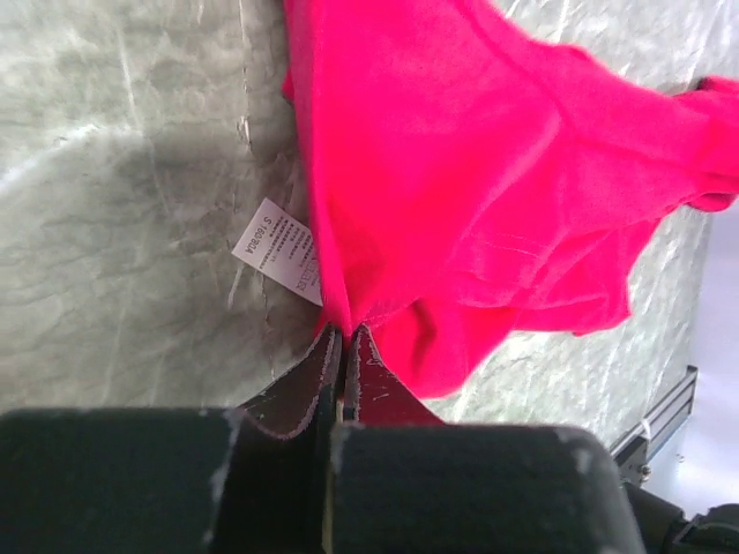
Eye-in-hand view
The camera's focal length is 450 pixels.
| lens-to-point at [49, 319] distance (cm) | 12.8 |
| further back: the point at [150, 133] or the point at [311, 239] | point at [311, 239] |
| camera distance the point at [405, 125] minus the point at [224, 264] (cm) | 3.4 |
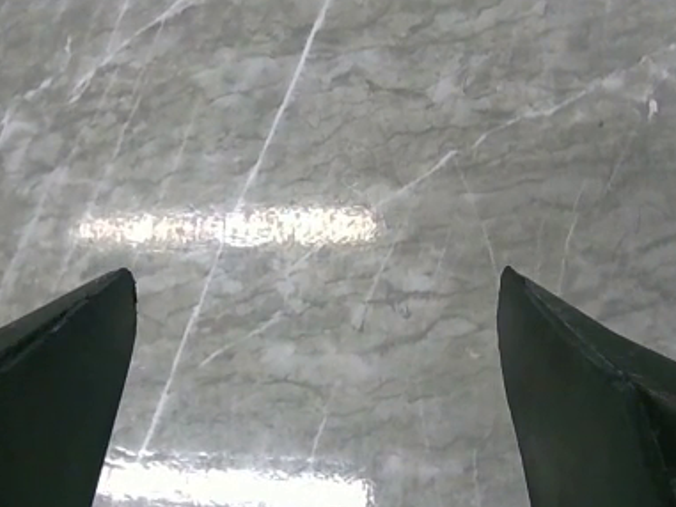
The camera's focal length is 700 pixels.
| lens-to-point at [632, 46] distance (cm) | 28.9 |
